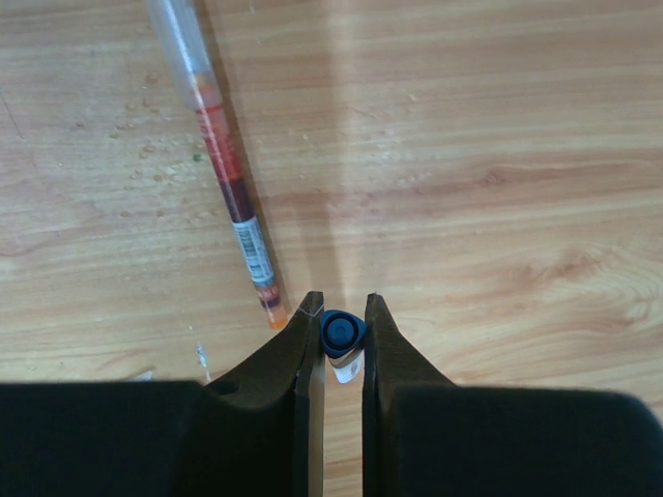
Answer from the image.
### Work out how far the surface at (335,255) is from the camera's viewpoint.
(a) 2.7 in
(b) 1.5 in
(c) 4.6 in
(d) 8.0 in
(d) 8.0 in

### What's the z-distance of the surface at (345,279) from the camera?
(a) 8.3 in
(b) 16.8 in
(a) 8.3 in

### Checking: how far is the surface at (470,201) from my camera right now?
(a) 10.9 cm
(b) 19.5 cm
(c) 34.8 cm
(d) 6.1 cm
(b) 19.5 cm

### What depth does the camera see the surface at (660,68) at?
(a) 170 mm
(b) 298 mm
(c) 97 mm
(a) 170 mm

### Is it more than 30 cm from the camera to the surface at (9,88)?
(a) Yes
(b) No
(b) No

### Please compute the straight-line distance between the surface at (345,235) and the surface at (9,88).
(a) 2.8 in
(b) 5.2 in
(b) 5.2 in

